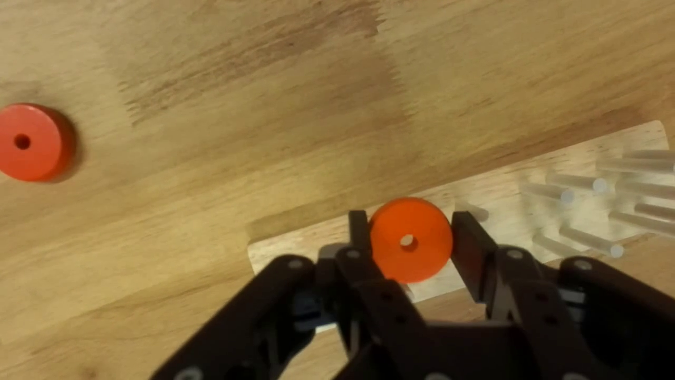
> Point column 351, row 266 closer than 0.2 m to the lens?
Yes.
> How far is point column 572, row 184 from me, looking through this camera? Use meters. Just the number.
0.172
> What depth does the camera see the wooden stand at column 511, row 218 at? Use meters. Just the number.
0.192
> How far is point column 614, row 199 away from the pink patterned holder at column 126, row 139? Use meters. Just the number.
Not found.
